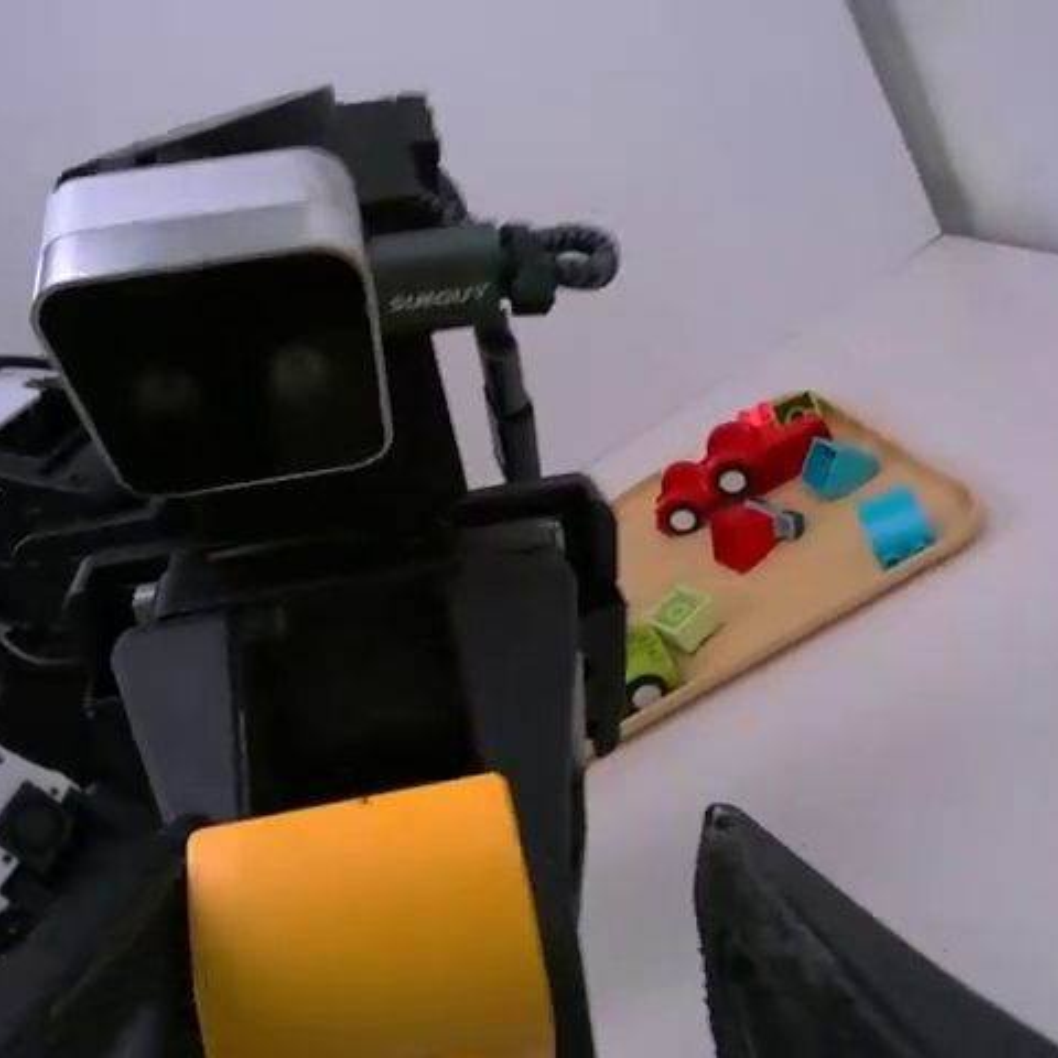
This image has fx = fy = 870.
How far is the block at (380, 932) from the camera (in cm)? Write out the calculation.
True size: about 3.2 cm
Endpoints: (193, 956), (537, 913)
Apparent size = sqrt((537 - 193)^2 + (956 - 913)^2) = 347 px
Depth = focal length * true size / apparent size = 870 * 3.2 / 347 = 8.0 cm
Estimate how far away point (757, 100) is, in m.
0.723
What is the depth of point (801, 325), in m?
0.802
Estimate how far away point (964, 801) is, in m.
0.368
